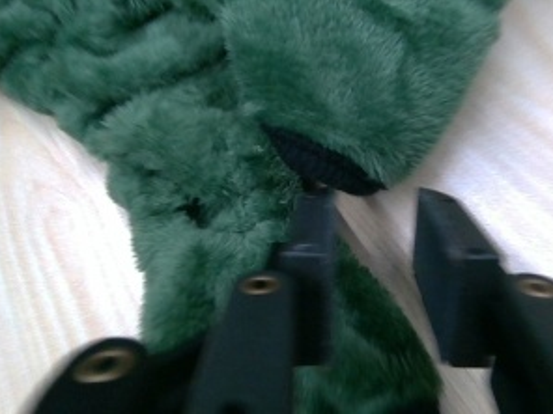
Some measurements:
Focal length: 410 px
Input: Work out how long the dark cuff is. Give it in m.
Output: ~0.028 metres
